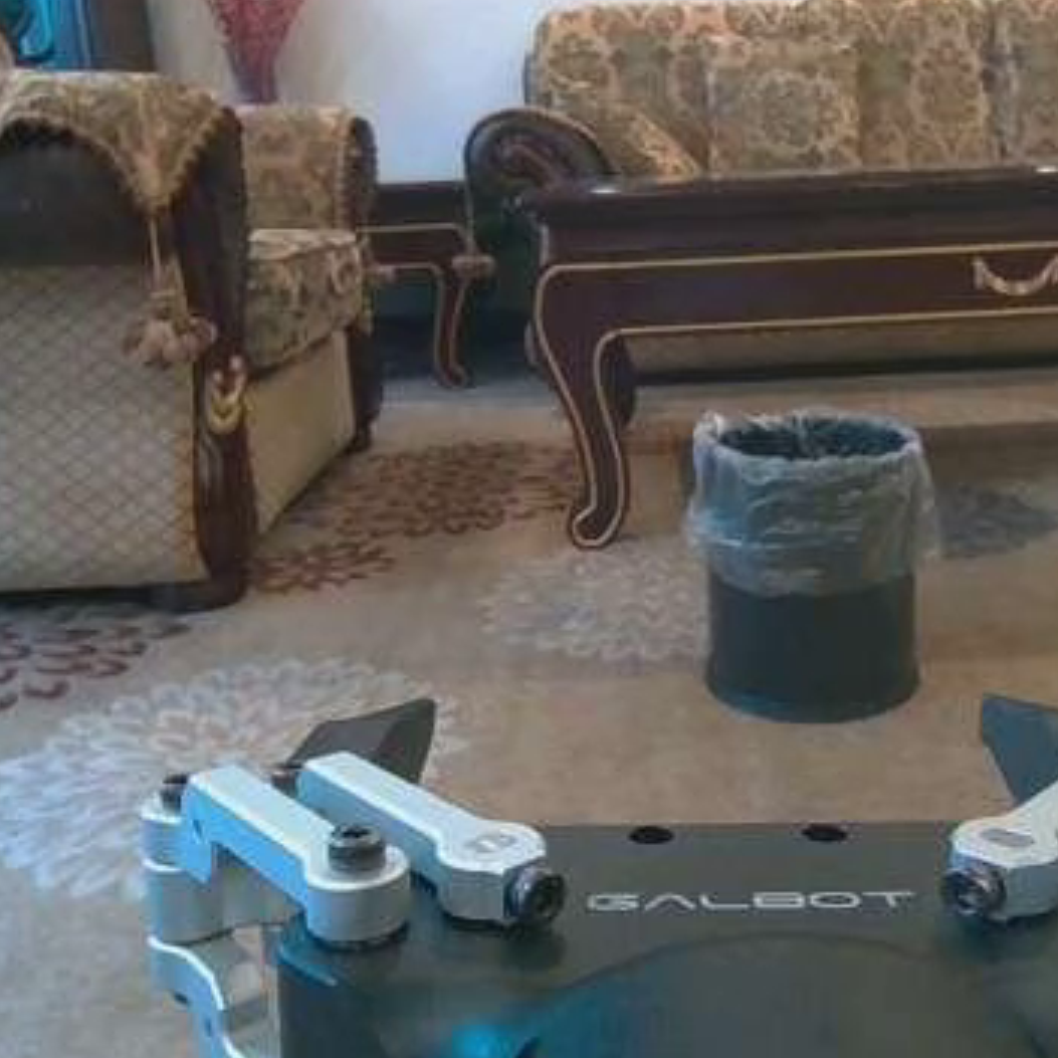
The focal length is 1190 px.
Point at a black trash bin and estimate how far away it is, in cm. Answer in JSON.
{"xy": [809, 516], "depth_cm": 112.6}
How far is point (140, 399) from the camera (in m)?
1.459
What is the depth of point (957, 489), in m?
1.923
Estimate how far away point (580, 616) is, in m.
1.481
